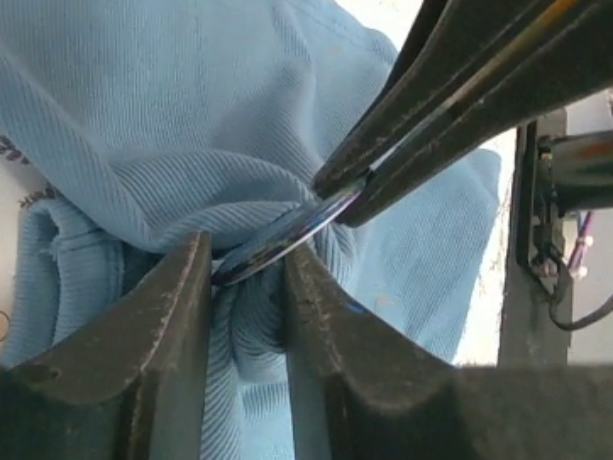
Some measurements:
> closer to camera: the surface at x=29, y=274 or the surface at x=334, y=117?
the surface at x=29, y=274
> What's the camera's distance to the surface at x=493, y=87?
11.6 cm
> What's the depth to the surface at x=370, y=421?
4.5 cm
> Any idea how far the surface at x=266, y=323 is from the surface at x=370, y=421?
9.9 cm
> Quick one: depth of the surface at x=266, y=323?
14.2 cm
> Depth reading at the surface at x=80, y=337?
8.7 cm
